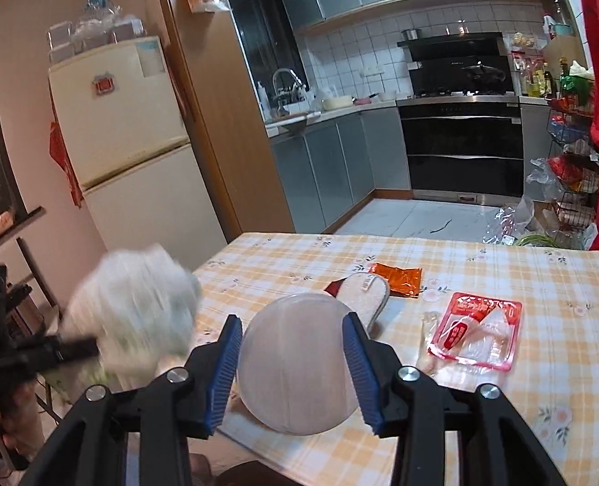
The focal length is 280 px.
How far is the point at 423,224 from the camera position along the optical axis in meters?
1.735

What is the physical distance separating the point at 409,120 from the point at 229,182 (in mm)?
1427

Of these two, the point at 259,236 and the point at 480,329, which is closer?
the point at 480,329

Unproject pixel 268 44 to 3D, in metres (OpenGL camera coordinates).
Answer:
(-0.283, 1.900, -2.195)

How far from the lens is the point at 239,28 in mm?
1961

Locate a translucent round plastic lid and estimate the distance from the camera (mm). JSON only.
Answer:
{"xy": [297, 362], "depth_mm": 122}

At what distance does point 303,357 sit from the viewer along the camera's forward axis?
0.123 meters

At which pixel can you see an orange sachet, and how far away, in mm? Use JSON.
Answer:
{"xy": [398, 275], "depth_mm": 553}

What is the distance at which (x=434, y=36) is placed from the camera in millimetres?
1604

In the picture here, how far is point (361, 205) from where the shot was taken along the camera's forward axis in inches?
84.84

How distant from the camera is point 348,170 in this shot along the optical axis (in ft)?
6.386

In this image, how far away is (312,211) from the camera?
169.7 cm

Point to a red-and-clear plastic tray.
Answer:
[475, 335]

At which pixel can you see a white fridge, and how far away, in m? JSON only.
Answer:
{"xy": [127, 143], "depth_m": 0.824}

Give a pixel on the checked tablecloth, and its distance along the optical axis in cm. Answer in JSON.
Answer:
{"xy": [521, 371], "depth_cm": 27.9}

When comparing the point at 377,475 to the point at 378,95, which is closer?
the point at 377,475

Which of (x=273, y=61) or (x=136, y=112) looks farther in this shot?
(x=273, y=61)

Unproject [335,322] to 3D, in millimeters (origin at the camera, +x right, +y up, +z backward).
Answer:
(17, -37, -128)

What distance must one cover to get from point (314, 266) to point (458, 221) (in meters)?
1.398

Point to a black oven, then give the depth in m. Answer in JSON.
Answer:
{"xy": [462, 143], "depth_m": 1.636}

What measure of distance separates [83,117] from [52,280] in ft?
3.090

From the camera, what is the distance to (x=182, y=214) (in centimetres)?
103.8

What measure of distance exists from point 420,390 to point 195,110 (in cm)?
115.6
